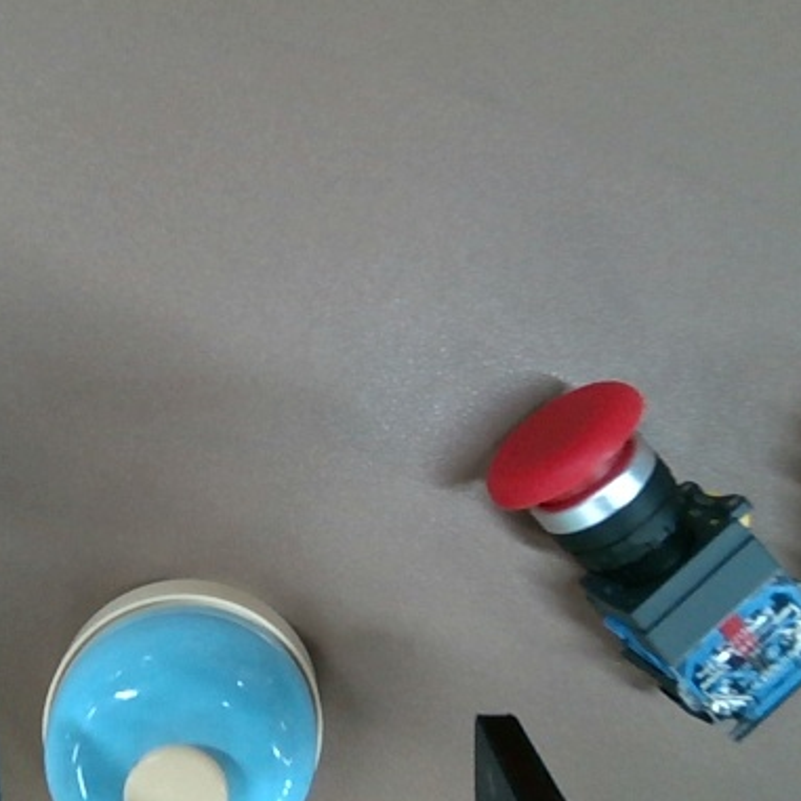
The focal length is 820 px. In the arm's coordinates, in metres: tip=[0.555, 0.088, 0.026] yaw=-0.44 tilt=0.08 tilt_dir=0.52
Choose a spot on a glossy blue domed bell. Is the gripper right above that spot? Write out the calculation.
Glossy blue domed bell: pixel (183, 760)
Spot straight below the gripper: (234, 732)
Gap right in the image ≈ -0.009 m
Gap up in the image ≈ -0.001 m
Image right, in the arm's axes = (cos(yaw), sin(yaw)) = (cos(-0.44), sin(-0.44)) = (0.905, -0.426)
Image up, in the arm's axes = (-sin(yaw), cos(yaw)) = (0.426, 0.905)
Move = gap right × image right + gap up × image up = -0.009 × (0.905, -0.426) + (-0.001) × (0.426, 0.905) = (-0.009, 0.003) m
New position = tip + move = (0.555, 0.088) + (-0.009, 0.003) = (0.546, 0.091) m
Distance to move = √((-0.009)² + 0.003²) = 0.009 m
Lined up (within 0.02 m)? 0.009 < 0.02, so yes
